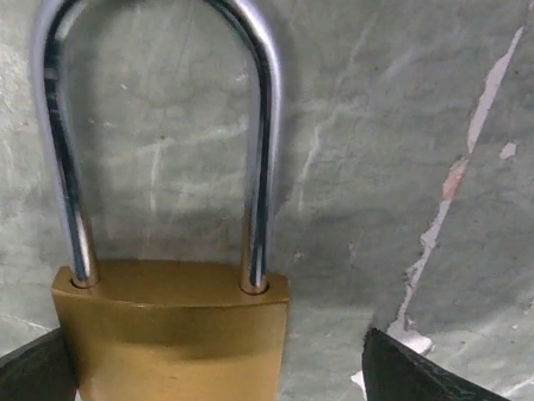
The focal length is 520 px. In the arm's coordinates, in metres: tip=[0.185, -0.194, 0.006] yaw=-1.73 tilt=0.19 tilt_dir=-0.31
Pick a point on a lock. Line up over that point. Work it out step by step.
Lock: pixel (171, 324)
Spot straight below the gripper: (220, 336)
Error right in the picture ≈ -0.011 m
Error up in the picture ≈ 0.019 m
Picture right, in the arm's axes = (cos(yaw), sin(yaw)) = (cos(-1.73), sin(-1.73)) = (-0.159, -0.987)
Picture up, in the arm's axes = (-sin(yaw), cos(yaw)) = (0.987, -0.159)
Move = error right × picture right + error up × picture up = -0.011 × (-0.159, -0.987) + 0.019 × (0.987, -0.159) = (0.021, 0.008) m
Goal = tip + move = (0.185, -0.194) + (0.021, 0.008) = (0.206, -0.186) m
Length of the move = √(0.021² + 0.008²) = 0.022 m
Lined up to begin with (within 0.02 m)? 0.022 ≥ 0.02, so no
